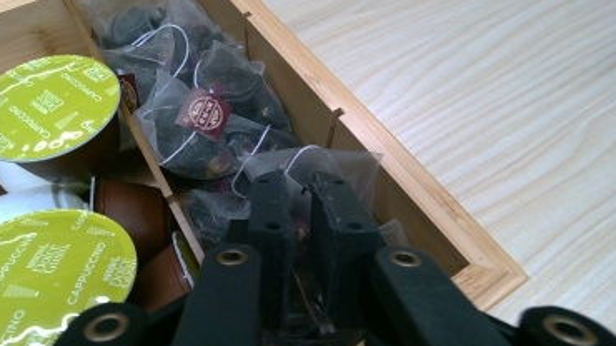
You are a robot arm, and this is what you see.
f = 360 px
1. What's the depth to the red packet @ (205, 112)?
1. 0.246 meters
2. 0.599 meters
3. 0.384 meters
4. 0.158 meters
4
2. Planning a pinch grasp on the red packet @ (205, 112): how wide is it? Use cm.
1.9 centimeters
